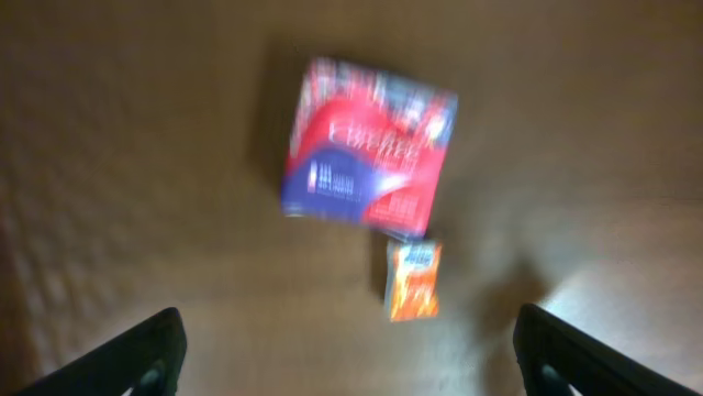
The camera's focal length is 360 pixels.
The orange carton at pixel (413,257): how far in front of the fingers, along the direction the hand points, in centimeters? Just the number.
20.7

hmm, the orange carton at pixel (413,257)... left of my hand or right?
right

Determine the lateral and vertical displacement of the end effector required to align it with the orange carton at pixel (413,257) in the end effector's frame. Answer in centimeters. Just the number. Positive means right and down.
(5.8, 12.6)

